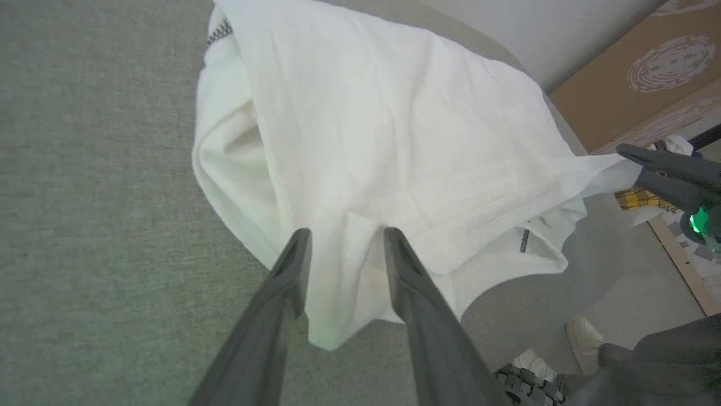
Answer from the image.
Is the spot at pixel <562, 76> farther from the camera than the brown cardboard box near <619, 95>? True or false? true
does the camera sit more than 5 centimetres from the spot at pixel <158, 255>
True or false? true
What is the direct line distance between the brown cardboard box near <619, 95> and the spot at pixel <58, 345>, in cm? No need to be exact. 113 centimetres
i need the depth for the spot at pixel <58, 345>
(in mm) 87 millimetres
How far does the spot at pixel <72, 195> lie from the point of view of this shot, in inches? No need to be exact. 4 inches
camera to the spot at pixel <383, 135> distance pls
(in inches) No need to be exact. 7 inches
